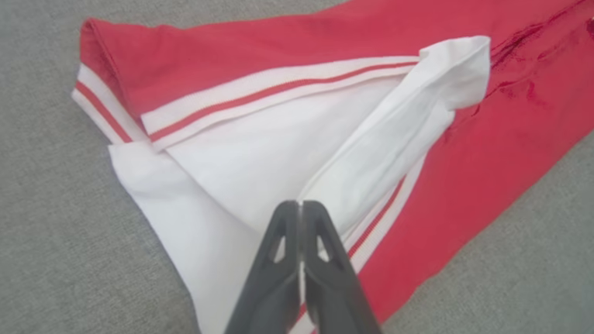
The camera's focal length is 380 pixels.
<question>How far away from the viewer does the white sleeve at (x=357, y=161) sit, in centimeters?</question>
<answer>It's about 15.3 centimeters away.</answer>
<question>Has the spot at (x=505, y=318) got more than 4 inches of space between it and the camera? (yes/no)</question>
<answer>yes</answer>
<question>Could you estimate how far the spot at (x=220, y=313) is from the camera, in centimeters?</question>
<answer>I'd say 15.6 centimeters.</answer>
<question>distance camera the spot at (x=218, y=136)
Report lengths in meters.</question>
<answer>0.170 meters or so.</answer>
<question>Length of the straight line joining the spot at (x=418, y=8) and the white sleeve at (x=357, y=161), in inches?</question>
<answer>That's roughly 4.7 inches.</answer>
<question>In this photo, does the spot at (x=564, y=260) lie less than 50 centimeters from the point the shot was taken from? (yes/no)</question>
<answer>yes</answer>
